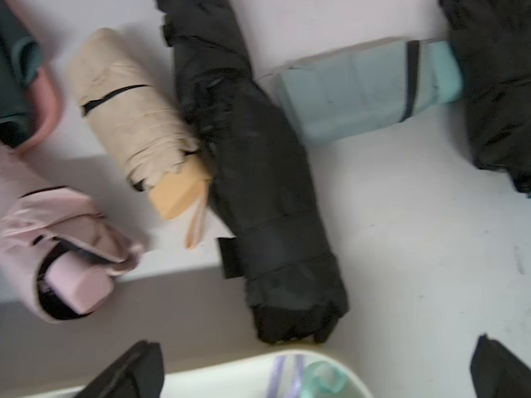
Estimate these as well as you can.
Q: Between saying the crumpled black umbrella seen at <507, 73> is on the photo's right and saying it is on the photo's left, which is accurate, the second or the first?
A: the first
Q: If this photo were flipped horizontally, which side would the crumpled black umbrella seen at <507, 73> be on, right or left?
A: left
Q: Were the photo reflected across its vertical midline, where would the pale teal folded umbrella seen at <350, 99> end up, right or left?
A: left
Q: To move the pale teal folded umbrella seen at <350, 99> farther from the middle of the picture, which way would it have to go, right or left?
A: right
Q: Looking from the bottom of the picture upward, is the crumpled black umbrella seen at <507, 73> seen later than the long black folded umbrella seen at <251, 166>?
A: yes
